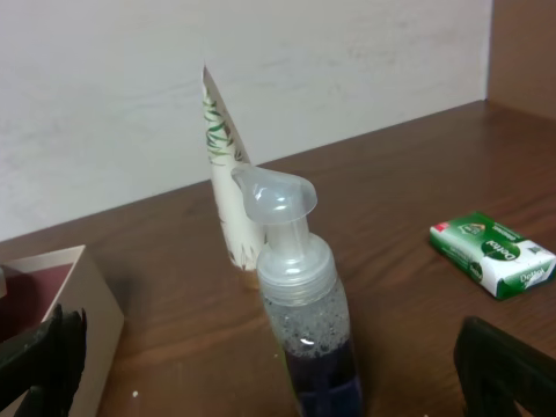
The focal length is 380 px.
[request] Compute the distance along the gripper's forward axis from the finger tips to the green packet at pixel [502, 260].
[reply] Looking down the gripper's axis, the fingertips are behind the green packet at pixel [502, 260] by 18.4 centimeters.
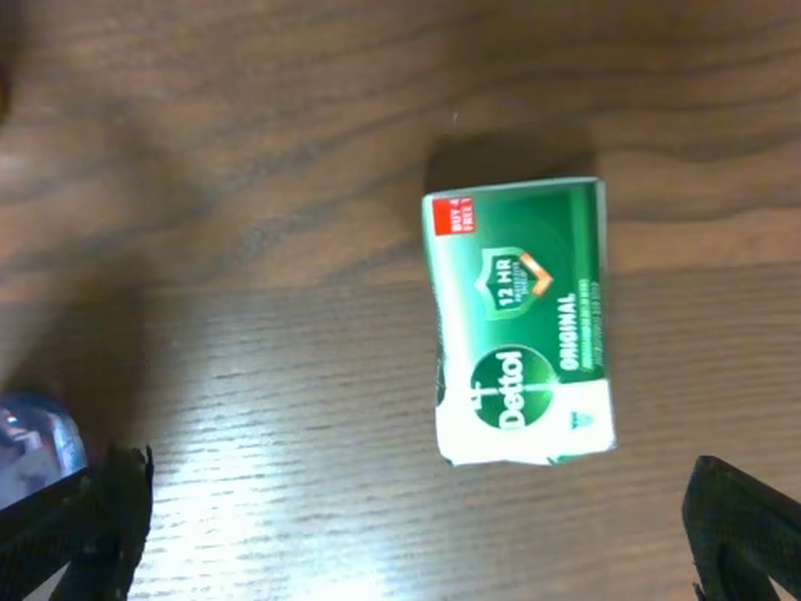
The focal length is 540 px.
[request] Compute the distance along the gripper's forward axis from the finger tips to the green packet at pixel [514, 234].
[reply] Looking down the gripper's axis, the fingertips are behind the green packet at pixel [514, 234] by 8.3 centimeters.
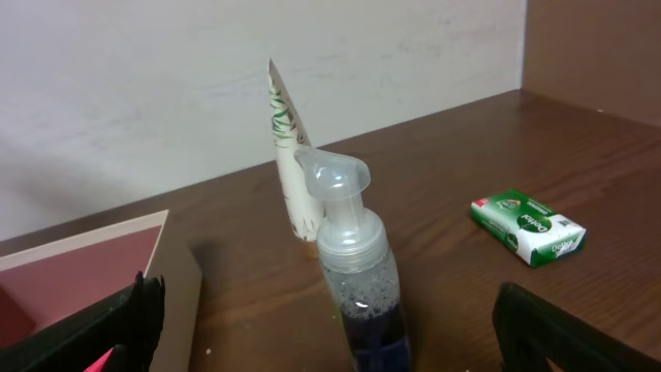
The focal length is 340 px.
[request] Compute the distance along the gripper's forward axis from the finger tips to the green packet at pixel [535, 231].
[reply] Looking down the gripper's axis, the fingertips are behind the green packet at pixel [535, 231] by 18.2 centimeters.
